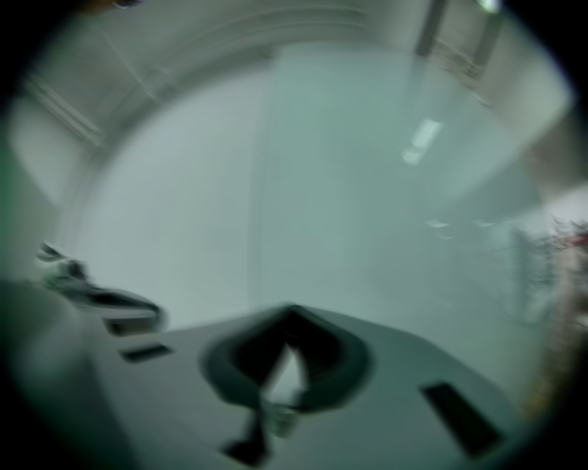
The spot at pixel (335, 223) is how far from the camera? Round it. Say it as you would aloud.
fifteen inches
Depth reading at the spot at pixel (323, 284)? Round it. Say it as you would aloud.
fourteen inches
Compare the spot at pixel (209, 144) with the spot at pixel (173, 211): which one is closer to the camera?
the spot at pixel (173, 211)
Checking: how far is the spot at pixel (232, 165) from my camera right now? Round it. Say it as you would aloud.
nineteen inches
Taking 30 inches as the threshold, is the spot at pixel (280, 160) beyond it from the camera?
no
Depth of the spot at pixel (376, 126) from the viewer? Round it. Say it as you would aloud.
nineteen inches
